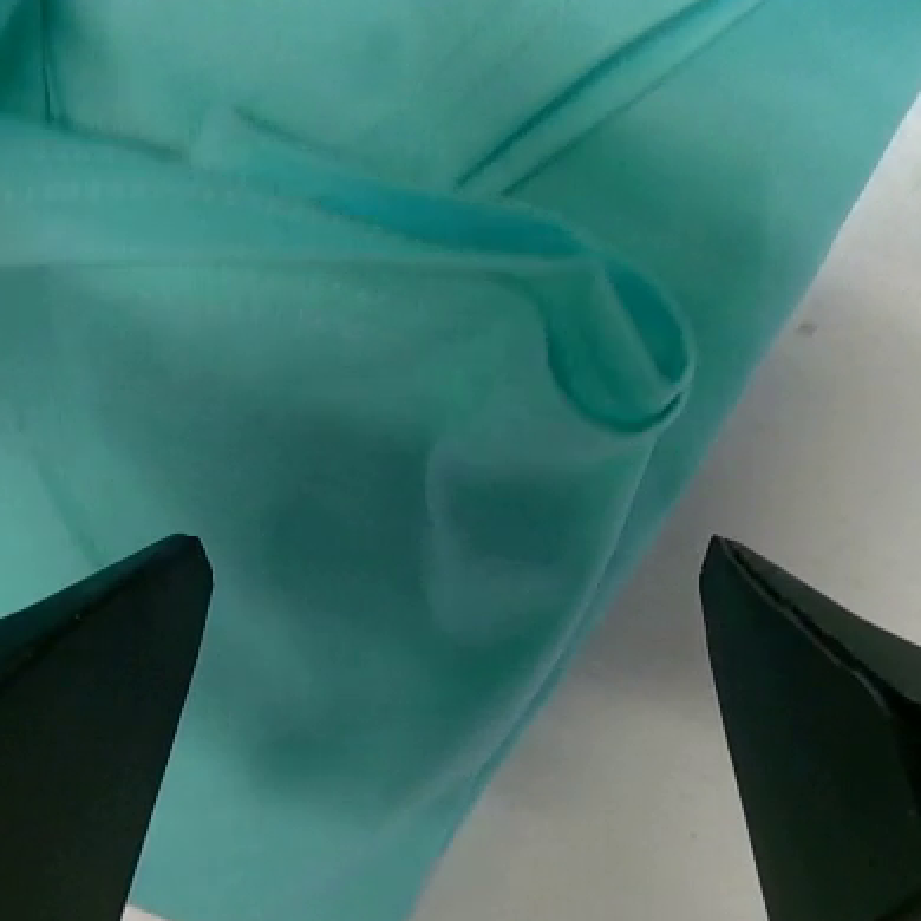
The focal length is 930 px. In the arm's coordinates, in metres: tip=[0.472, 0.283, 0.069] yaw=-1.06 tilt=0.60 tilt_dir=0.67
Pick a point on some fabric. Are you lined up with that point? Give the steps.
Fabric: at (353, 230)
Where the gripper would land, going straight down: (473, 502)
Gap right in the image ≈ -0.022 m
Gap up in the image ≈ 0.049 m
Image right, in the arm's axes = (cos(yaw), sin(yaw)) = (cos(-1.06), sin(-1.06)) = (0.489, -0.872)
Image up, in the arm's axes = (-sin(yaw), cos(yaw)) = (0.872, 0.489)
Move = gap right * image right + gap up * image up = -0.022 * (0.489, -0.872) + 0.049 * (0.872, 0.489) = (0.032, 0.043) m
New position = tip + move = (0.472, 0.283) + (0.032, 0.043) = (0.504, 0.326) m
Length of the move = sqrt(0.032^2 + 0.043^2) = 0.054 m
Lined up (within 0.02 m)? 0.054 >= 0.02, so no
